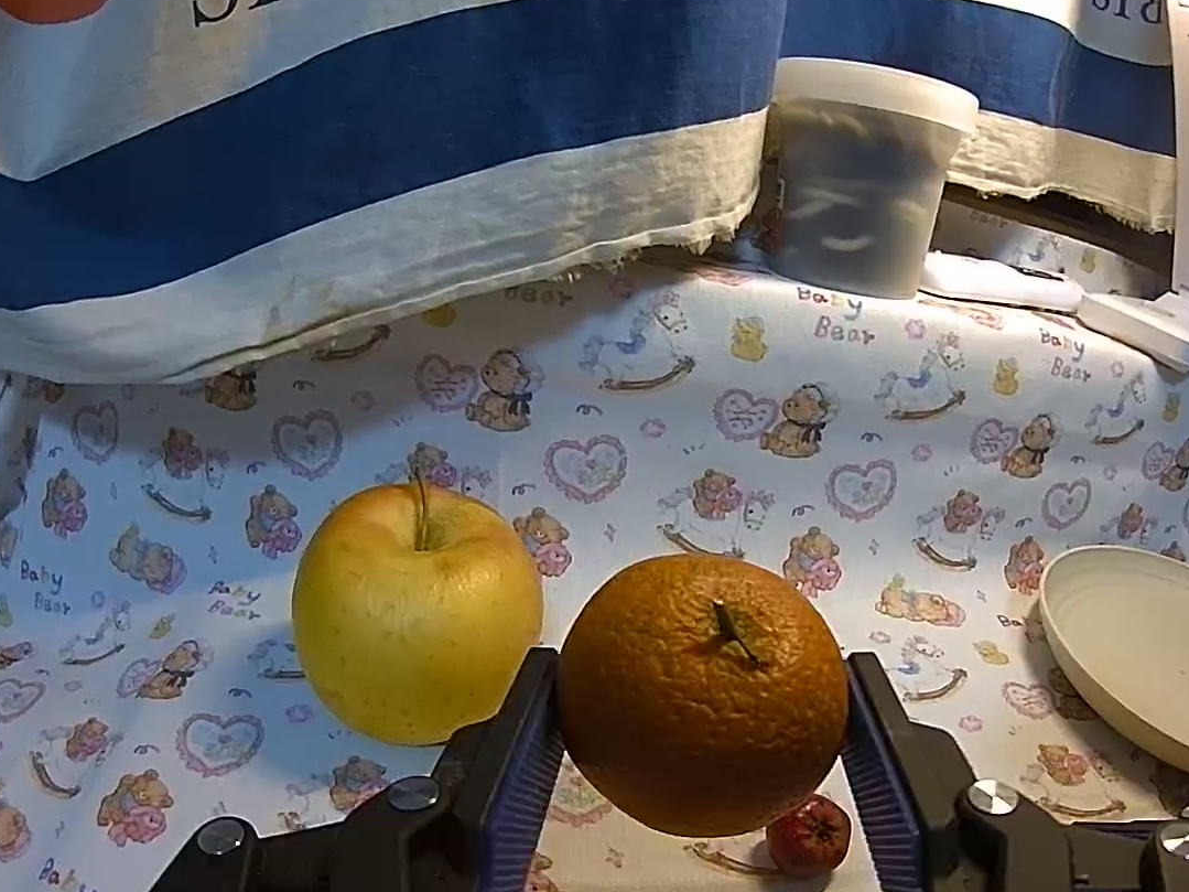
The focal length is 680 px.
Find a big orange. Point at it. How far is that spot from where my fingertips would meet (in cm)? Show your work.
Where the fingertips would meet: at (693, 667), depth ~ 13.1 cm
Big orange: at (705, 695), depth ~ 9.0 cm
Ahead = object depth - fingertip depth = 9.0 - 13.1 = -4.1 cm
Right of the fingertips ~ 0.2 cm
Down from the fingertips ~ -0.7 cm
Total distance = sqrt(ahead**2 + right**2 + down**2) = sqrt((-4.1)**2 + 0.2**2 + (-0.7)**2) = 4.2 cm
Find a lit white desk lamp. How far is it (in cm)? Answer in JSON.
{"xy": [1185, 86], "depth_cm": 25.6}
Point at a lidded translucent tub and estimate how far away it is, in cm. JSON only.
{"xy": [865, 180], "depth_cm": 27.3}
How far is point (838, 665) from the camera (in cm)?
10.2
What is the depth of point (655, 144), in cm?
21.7
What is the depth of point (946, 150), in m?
0.270
